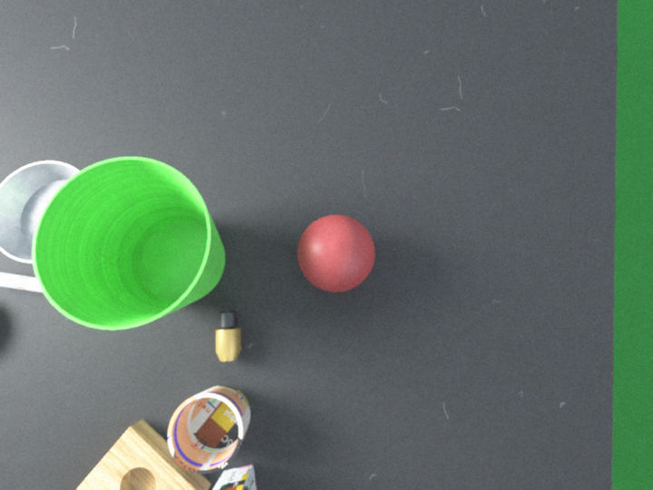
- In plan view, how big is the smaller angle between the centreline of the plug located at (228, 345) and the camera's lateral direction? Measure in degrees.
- 87°
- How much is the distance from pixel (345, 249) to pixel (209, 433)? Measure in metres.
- 0.17 m
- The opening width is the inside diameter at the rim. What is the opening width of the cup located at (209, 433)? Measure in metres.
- 0.04 m
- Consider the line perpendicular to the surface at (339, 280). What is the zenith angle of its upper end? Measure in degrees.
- 52°
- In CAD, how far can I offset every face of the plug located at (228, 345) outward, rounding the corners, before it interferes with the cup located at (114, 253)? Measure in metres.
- 0.02 m
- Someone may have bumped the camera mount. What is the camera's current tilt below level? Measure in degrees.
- 79°
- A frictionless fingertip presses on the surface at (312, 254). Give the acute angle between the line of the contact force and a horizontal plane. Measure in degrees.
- 51°
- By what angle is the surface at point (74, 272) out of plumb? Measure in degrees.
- 10°
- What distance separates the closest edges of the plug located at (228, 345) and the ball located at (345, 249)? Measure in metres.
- 0.06 m
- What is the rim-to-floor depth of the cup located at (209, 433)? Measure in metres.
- 0.03 m
